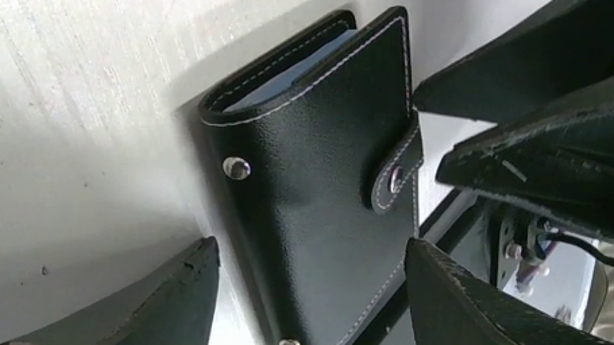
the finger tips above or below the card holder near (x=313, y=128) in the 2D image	below
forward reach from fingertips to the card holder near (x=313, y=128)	2.3 centimetres
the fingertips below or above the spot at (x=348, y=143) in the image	below
